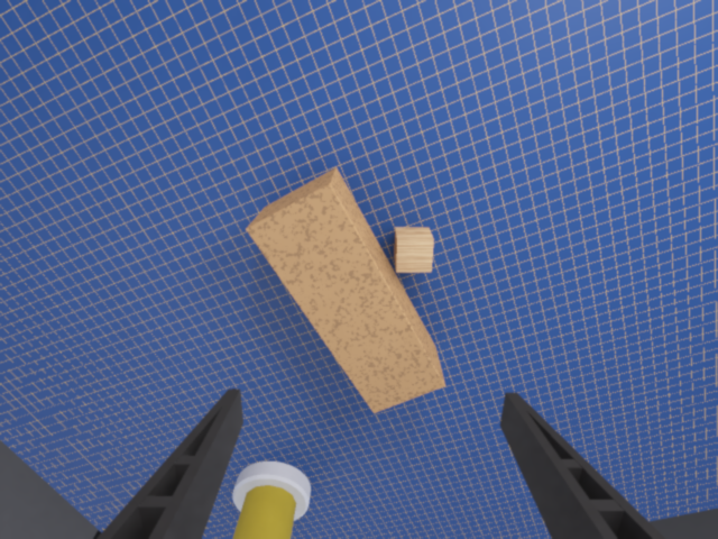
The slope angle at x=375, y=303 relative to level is 0 deg.
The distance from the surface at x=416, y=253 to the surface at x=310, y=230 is 8.8 cm.
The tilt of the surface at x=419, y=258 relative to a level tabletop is 0 deg.
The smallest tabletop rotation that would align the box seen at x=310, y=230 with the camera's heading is 31 deg.
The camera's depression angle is 65 deg.
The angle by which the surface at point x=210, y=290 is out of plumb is 90 deg.
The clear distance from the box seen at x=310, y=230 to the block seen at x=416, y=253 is 0.6 cm.
